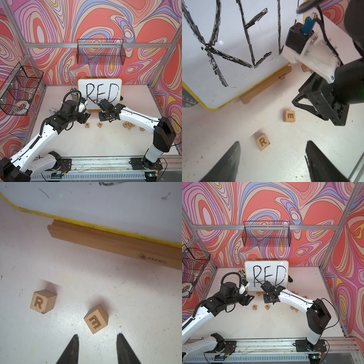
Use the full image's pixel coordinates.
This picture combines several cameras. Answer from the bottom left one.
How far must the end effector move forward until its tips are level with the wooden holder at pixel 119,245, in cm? 9
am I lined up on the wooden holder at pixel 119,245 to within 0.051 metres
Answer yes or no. no
